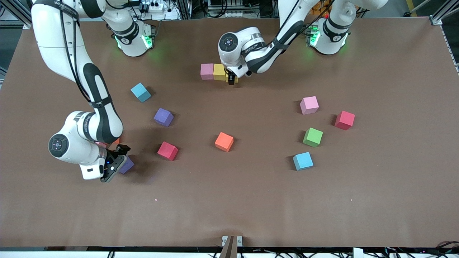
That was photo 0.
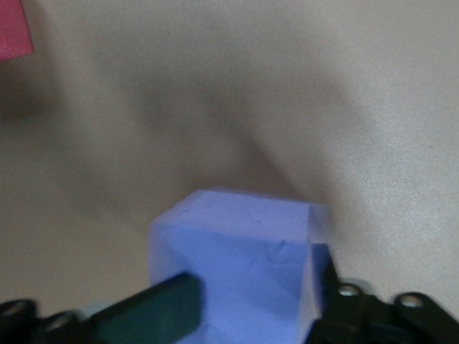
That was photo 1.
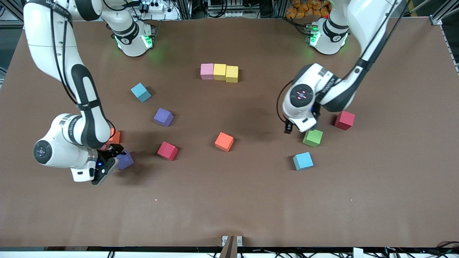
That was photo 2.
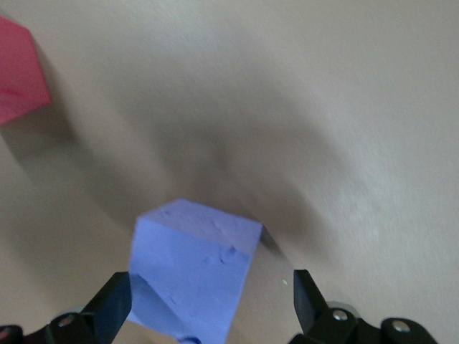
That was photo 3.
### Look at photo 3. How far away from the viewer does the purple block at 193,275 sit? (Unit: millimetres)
134

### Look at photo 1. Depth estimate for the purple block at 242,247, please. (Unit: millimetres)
121

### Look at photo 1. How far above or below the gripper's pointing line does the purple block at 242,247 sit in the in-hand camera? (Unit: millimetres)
25 up

